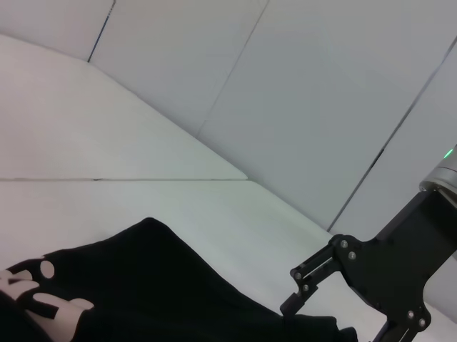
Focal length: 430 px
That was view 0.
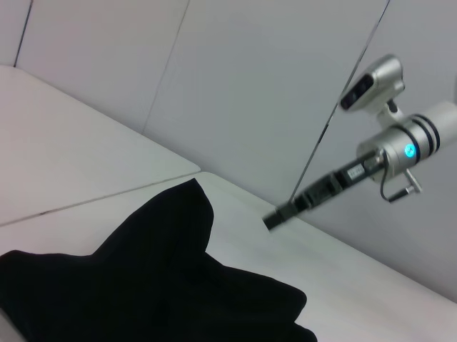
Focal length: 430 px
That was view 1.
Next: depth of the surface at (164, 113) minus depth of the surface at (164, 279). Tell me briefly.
The surface at (164, 113) sits 54.5 cm further back.

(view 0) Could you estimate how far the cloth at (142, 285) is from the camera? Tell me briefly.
Its depth is about 38.7 cm.

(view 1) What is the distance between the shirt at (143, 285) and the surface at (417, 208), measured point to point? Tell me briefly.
roughly 60.9 cm

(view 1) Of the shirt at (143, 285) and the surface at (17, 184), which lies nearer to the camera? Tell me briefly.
The shirt at (143, 285) is nearer the lens.

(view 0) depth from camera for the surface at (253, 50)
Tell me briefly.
Around 98.7 cm.

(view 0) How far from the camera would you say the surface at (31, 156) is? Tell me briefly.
Approximately 52.2 cm.

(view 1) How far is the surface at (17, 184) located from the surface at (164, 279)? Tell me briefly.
25.4 cm

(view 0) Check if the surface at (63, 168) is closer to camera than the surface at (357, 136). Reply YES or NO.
YES

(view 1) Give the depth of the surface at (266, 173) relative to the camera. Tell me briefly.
Maybe 94.5 cm.

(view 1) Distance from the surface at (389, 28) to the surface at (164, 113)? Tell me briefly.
Approximately 50.5 cm.

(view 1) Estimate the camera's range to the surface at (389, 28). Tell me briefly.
The surface at (389, 28) sits about 81.1 cm away.

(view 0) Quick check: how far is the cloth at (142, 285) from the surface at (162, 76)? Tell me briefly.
It's about 79.7 cm.

